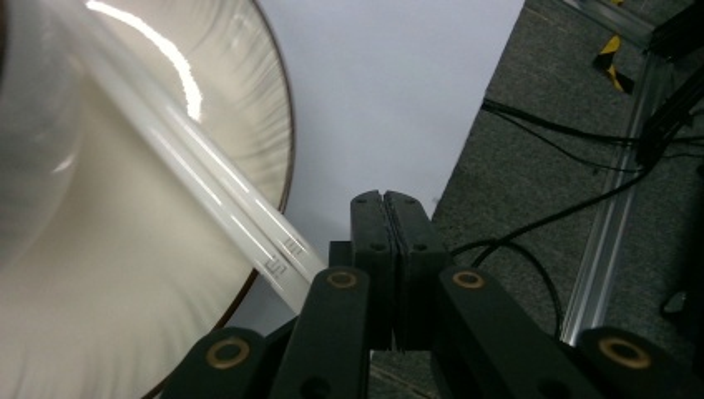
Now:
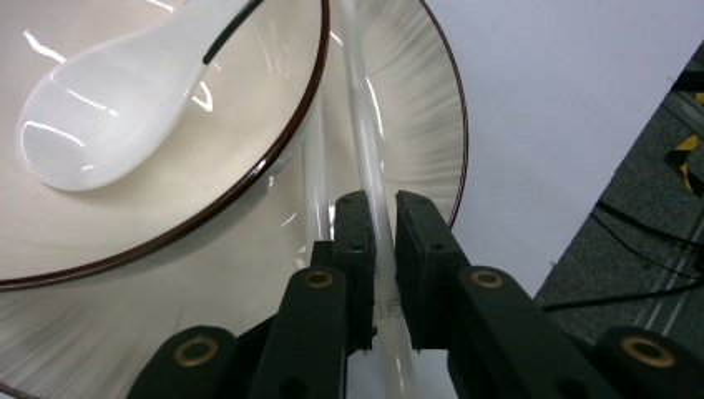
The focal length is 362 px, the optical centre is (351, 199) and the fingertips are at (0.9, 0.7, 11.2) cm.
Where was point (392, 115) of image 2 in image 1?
[225, 88]
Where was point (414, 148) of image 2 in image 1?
[253, 117]
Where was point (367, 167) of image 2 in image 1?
[214, 158]
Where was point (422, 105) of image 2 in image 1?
[248, 69]
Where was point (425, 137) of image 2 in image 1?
[259, 102]
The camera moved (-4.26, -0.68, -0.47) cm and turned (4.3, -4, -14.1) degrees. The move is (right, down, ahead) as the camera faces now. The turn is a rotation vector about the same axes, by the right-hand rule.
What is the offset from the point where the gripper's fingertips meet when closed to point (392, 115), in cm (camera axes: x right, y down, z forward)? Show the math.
In image 1: (225, 88)
Lens distortion: small
With the camera's turn undone = (225, 88) rotated by (-4.3, 4, 14.1) degrees = (281, 96)
Shift in x = 281 − 392 = -111 px
Pixels from centre = 281 − 351 = -70 px
Depth = (focal length × move right − pixels from centre × move ahead) ÷ shift = (362 × (-4.26) − (-70) × (-0.47)) ÷ (-111) = (-1542.12 − 32.9) ÷ (-111) = -1575.02 ÷ (-111) = 14.2 cm
Right of the camera = (x − centre x) × depth ÷ focal length = (392 − 351) × 14.2 ÷ 362 = 1.6 cm
Down from the camera = (y − centre y) × depth ÷ focal length = (115 − 199) × 14.2 ÷ 362 = -3.3 cm
From the fingertips = (right, down, depth) − fingertips = (1.6, -3.3, 14.2) − (0.9, 0.7, 11.2) = (0.7, -4.0, 3.0) cm
Between the fingers? no
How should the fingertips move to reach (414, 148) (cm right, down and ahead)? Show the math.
In image 1: (253, 117)
Lens distortion: small
With the camera's turn undone = (253, 117) rotated by (-4.3, 4, 14.1) degrees = (300, 128)
Shift in x = 300 − 414 = -114 px
Pixels from centre = 300 − 351 = -51 px
Depth = (focal length × move right − pixels from centre × move ahead) ÷ shift = (362 × (-4.26) − (-51) × (-0.47)) ÷ (-114) = (-1542.12 − 23.97) ÷ (-114) = -1566.09 ÷ (-114) = 13.7 cm
Right of the camera = (x − centre x) × depth ÷ focal length = (414 − 351) × 13.7 ÷ 362 = 2.4 cm
Down from the camera = (y − centre y) × depth ÷ focal length = (148 − 199) × 13.7 ÷ 362 = -1.9 cm
From the fingertips = (right, down, depth) − fingertips = (2.4, -1.9, 13.7) − (0.9, 0.7, 11.2) = (1.5, -2.6, 2.5) cm
Between the fingers? no
